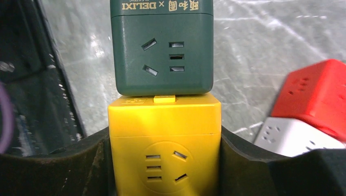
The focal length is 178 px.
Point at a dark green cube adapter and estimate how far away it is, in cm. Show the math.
Location: (163, 45)
Edges: (113, 47), (213, 47)
Size in the image = 213 - 113 = 100 px
Physical size ≈ 5.4 cm
Distance = focal length × physical size / size in the image = 178 × 5.4 / 100 = 9.6 cm
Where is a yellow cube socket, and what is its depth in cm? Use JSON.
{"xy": [164, 135], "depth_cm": 8.9}
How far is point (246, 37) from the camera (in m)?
0.216
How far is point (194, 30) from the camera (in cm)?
9.2
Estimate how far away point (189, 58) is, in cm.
9.4
